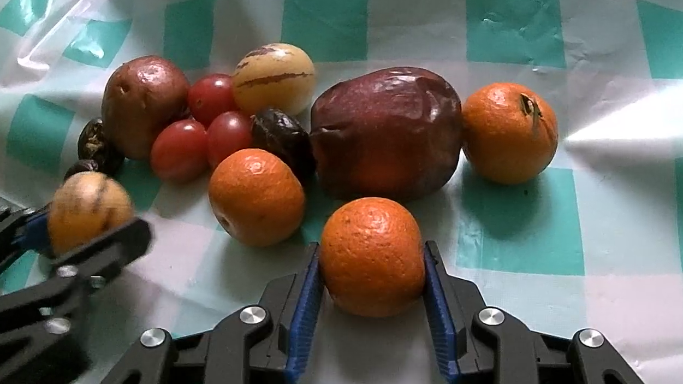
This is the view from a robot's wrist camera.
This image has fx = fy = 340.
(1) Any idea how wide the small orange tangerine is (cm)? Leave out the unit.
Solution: 3.3
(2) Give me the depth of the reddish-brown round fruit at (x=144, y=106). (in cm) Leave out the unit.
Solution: 15.5
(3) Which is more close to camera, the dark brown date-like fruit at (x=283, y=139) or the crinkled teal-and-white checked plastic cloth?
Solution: dark brown date-like fruit
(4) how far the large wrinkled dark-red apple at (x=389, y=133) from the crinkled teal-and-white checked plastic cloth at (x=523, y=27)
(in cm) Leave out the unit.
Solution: 11.2
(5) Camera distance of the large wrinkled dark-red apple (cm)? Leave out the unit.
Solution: 11.8
